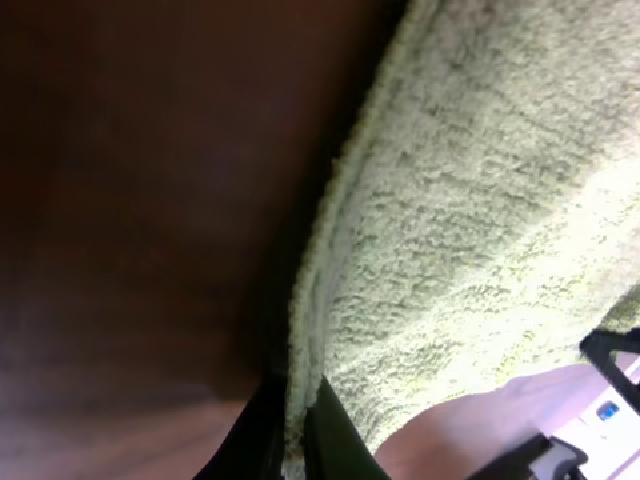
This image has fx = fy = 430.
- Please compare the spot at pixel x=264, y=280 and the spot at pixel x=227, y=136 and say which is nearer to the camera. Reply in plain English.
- The spot at pixel x=227, y=136, it seems.
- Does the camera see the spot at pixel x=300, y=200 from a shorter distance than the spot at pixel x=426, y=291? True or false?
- True
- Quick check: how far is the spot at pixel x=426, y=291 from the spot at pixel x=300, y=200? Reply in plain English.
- About 58 mm apart.
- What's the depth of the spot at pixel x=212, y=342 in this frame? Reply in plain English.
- Approximately 79 mm.
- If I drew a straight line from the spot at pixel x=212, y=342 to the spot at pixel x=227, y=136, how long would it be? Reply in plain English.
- It comes to 40 mm.
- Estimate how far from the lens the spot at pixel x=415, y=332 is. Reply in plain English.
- I'd estimate 129 mm.
